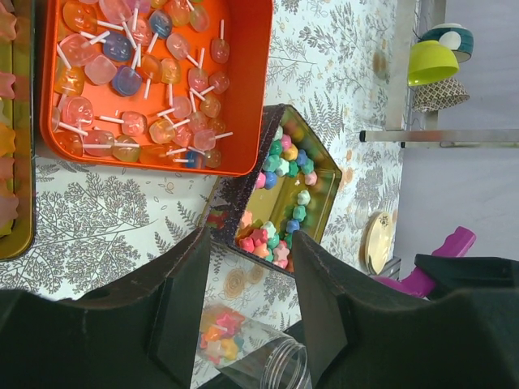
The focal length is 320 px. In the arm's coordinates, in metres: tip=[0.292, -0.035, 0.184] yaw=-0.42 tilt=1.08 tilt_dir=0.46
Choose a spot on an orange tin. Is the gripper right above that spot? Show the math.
Orange tin: pixel (247, 19)
Going straight down, the gripper lands at: (94, 201)
Gap right in the picture ≈ 0.141 m
Gap up in the picture ≈ 0.172 m
Picture right, in the arm's axes = (cos(yaw), sin(yaw)) = (cos(-0.42), sin(-0.42)) = (0.913, -0.408)
Picture up, in the arm's axes = (-sin(yaw), cos(yaw)) = (0.408, 0.913)
Move = gap right × picture right + gap up × picture up = 0.141 × (0.913, -0.408) + 0.172 × (0.408, 0.913) = (0.199, 0.100) m
Goal = tip + move = (0.292, -0.035) + (0.199, 0.100) = (0.491, 0.065) m
Distance to move = √(0.199² + 0.100²) = 0.223 m
Lined up (within 0.02 m)? 0.223 ≥ 0.02, so no
